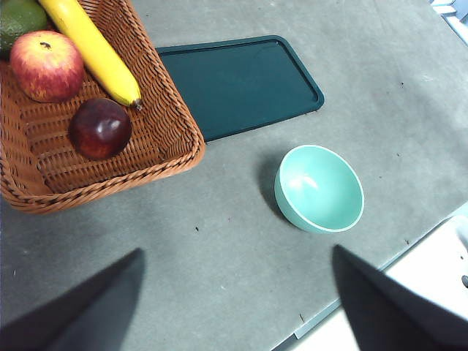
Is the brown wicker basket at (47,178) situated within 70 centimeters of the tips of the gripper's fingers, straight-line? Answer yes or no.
Yes.
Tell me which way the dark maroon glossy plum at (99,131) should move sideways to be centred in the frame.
right
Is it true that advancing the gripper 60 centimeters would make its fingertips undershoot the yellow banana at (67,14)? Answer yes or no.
No.
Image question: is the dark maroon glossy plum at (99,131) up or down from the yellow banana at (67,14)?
down
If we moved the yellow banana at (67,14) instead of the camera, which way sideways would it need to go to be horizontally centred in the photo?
right
